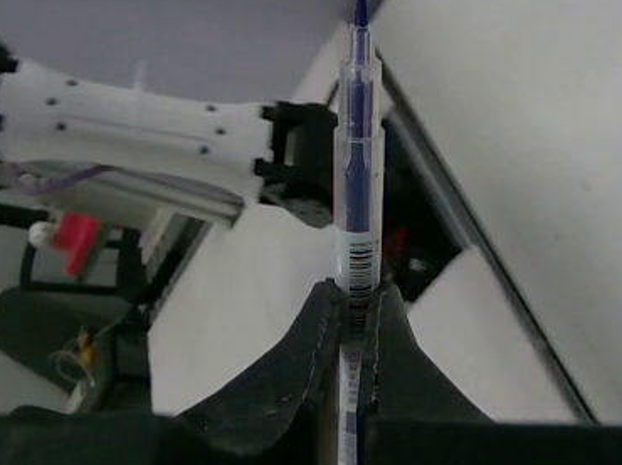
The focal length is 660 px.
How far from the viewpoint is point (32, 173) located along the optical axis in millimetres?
704

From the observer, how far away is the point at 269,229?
81.8 cm

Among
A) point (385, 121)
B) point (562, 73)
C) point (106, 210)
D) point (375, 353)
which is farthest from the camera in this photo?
point (106, 210)

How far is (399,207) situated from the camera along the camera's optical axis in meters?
0.592

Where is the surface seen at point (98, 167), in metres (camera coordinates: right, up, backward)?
(-0.223, 0.070, -0.725)

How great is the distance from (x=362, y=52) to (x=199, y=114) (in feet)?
1.329

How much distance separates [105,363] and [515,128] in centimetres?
242.1

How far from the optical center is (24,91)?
48.5cm

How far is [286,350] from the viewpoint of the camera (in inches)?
4.13

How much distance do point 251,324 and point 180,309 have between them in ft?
0.798

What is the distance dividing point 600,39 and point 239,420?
46.6 cm

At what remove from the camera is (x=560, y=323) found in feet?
1.398

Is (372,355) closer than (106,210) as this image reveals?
Yes

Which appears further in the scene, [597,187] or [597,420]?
[597,187]

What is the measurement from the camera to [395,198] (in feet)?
1.952

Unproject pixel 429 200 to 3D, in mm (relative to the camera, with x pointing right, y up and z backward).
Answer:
(103, 28, -563)

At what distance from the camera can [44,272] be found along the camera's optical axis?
6.319 feet

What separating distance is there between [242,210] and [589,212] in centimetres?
54.6

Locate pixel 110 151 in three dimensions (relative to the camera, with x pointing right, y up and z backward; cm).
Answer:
(-14.8, 6.0, -50.6)

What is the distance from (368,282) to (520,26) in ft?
1.525

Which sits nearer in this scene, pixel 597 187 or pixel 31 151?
pixel 597 187

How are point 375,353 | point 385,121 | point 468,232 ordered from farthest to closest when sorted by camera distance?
point 385,121
point 468,232
point 375,353

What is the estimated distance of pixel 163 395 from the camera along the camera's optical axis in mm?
971
